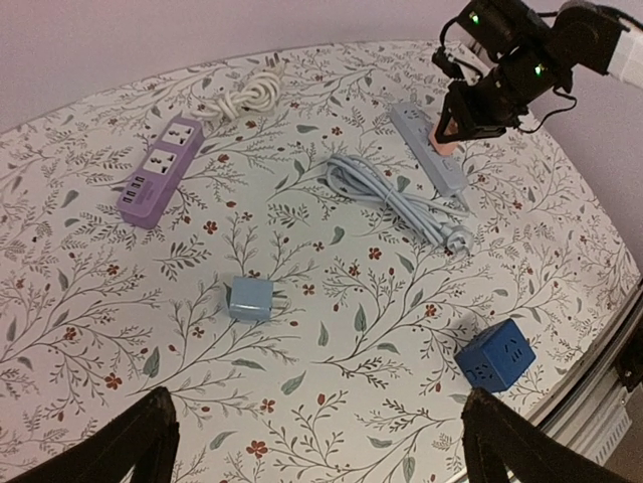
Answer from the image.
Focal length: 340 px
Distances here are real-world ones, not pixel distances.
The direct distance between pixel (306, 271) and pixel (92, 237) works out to 26.6 cm.
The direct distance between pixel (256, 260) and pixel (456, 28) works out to 75.5 cm.
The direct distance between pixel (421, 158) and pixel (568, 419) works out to 43.6 cm.
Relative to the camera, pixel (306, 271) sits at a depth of 38.4 cm.
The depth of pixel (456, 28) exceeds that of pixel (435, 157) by 23.4 cm.
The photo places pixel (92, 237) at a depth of 35.7 cm.
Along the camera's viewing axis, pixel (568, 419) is 33.7 cm out.
